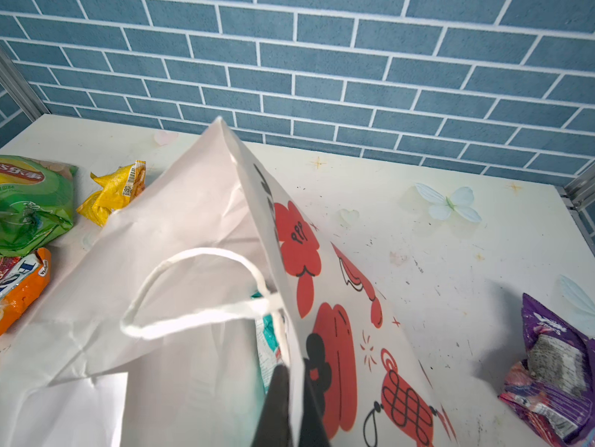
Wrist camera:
Work out how far the spot at pixel <259, 138> is from the camera's viewpoint. In centimeters, please. Roughly is fine. Format: JSON
Answer:
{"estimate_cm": 56}
i need the depth for the spot at pixel <103, 55>
In centimeters, please. Roughly is fine. Format: JSON
Answer:
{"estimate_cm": 48}
Distance between the spot at pixel <494, 41> and the spot at pixel <365, 191> please
In centimeters, please. Roughly is fine. Format: JSON
Answer:
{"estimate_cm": 26}
What is the Euclidean distance between the spot at pixel <543, 25> and the spot at pixel <456, 66>? In centimeters, please. Roughly is fine. Format: JSON
Answer:
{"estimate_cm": 10}
Find the real distance, not the image one, between the spot at pixel <259, 138> and the spot at pixel <452, 358>. In centimeters, please. Roughly is fine. Format: JSON
Answer:
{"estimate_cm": 49}
Along the viewing direction, how far away is the spot at pixel <494, 41>? In centimeters, please. Roughly is fine. Format: JSON
Answer:
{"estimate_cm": 39}
